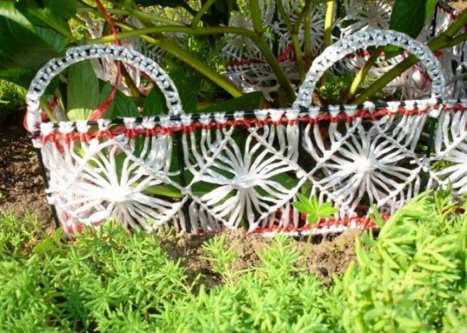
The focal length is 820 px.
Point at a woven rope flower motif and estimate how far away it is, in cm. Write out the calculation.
Location: (106, 186)
Edge pixels: (47, 166), (177, 210)
Size in pixels = √((177 - 47)² + (210 - 166)²) = 137 px
Physical size ≈ 19.0 cm
Distance from the camera = focal length · physical size / size in pixels = 820 · 19.0 / 137 = 113.7 cm
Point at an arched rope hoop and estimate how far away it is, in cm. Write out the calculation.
Location: (97, 54)
Edge pixels: (30, 84), (163, 71)
Size in pixels = √((163 - 30)² + (84 - 71)²) = 134 px
Physical size ≈ 17.5 cm
Distance from the camera = focal length · physical size / size in pixels = 820 · 17.5 / 134 = 107.1 cm
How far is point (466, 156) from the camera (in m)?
1.165
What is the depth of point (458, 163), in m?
1.204
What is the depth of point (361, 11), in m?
1.625
